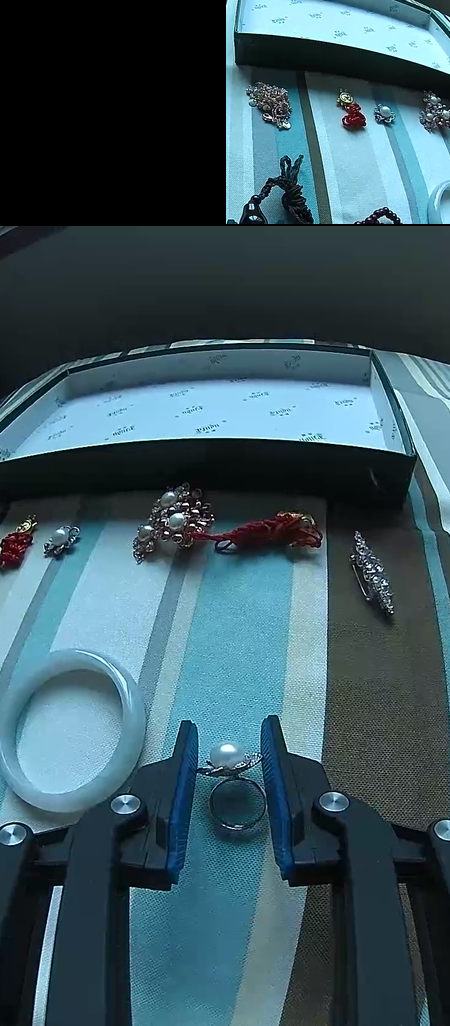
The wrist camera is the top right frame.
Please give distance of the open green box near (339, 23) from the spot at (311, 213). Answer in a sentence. The straight-line distance between the open green box near (339, 23) and the spot at (311, 213) is 26.2 cm.
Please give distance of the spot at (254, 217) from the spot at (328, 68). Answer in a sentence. The straight-line distance between the spot at (254, 217) and the spot at (328, 68) is 16.7 cm.
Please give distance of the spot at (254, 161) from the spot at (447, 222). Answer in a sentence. The straight-line distance between the spot at (254, 161) and the spot at (447, 222) is 16.6 cm.
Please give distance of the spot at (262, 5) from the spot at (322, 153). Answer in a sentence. The straight-line distance between the spot at (262, 5) and the spot at (322, 153) is 23.4 cm.
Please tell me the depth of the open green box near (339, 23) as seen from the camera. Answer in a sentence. The open green box near (339, 23) appears at a camera distance of 33.7 cm.
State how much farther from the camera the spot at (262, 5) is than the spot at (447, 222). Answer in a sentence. The offset in depth of the spot at (262, 5) relative to the spot at (447, 222) is 12.7 cm.
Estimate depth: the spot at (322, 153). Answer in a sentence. Measured from the camera, the spot at (322, 153) is 18.6 cm away.
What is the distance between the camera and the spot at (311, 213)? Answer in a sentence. Looking through the camera, the spot at (311, 213) is about 15.3 cm away.
